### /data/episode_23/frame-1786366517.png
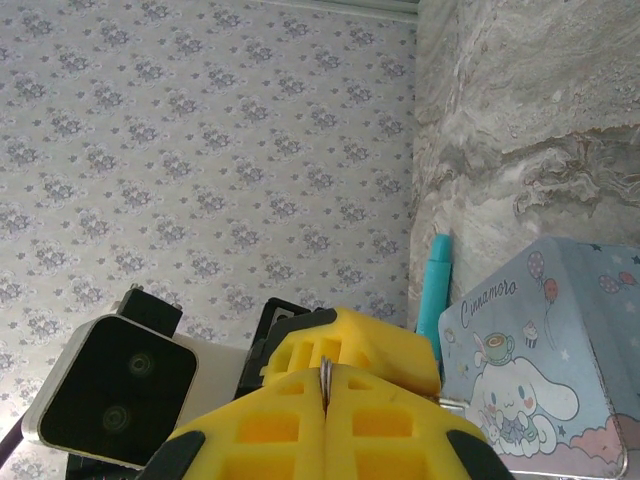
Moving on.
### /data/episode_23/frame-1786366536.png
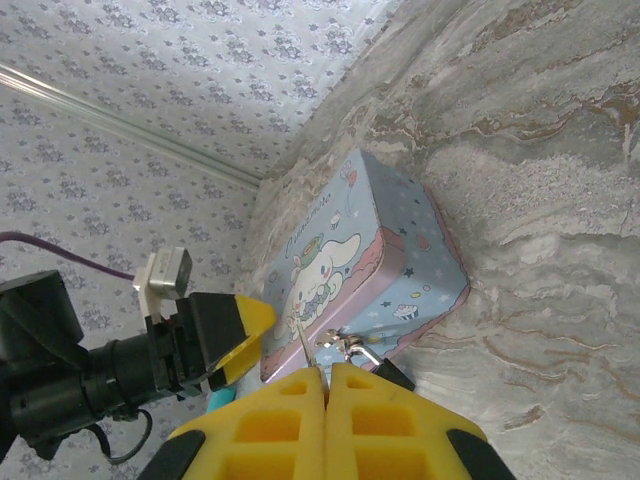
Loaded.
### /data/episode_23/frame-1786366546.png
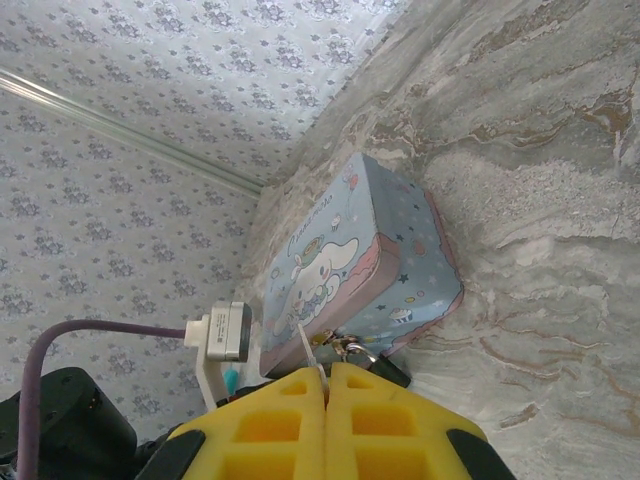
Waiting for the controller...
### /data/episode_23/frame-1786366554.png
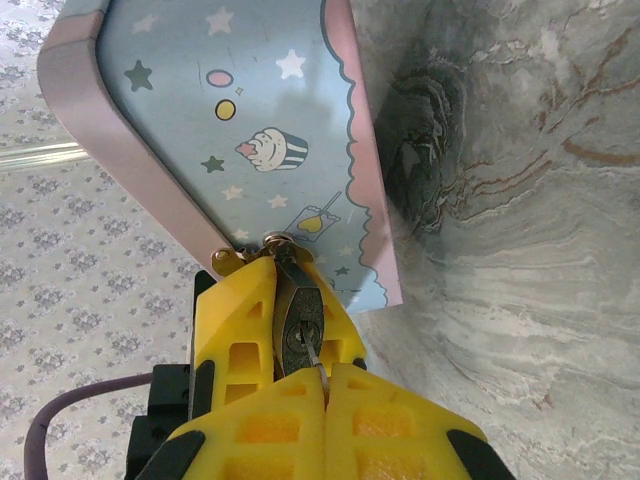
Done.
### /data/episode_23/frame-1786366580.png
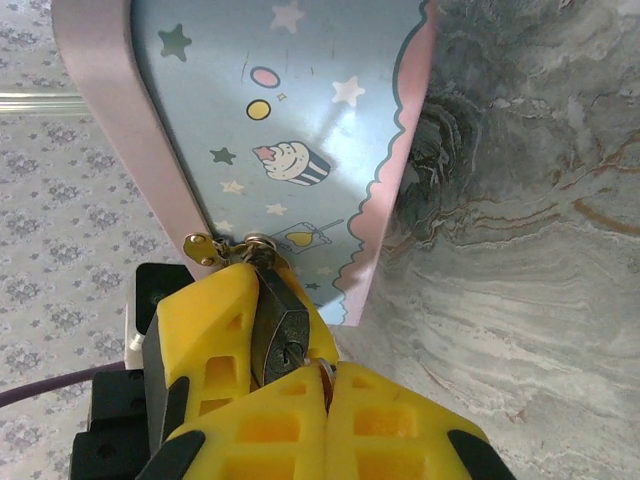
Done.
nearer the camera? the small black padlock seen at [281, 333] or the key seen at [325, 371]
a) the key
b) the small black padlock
a
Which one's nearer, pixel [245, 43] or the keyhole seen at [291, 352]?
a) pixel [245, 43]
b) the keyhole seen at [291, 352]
a
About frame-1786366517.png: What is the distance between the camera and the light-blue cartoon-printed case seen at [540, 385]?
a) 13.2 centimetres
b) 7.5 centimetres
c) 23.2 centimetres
c
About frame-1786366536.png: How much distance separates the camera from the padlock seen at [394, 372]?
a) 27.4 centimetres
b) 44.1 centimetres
a
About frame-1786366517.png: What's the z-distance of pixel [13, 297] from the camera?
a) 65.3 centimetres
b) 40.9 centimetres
a
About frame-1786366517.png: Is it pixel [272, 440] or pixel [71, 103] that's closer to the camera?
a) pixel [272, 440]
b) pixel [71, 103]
a
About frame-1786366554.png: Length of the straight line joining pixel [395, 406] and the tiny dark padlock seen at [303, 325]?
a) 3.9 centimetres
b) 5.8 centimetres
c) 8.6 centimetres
b
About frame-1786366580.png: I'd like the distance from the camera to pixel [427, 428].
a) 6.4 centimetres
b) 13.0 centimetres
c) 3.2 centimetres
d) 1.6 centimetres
a
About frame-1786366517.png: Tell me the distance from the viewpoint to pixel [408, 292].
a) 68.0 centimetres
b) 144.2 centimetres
a
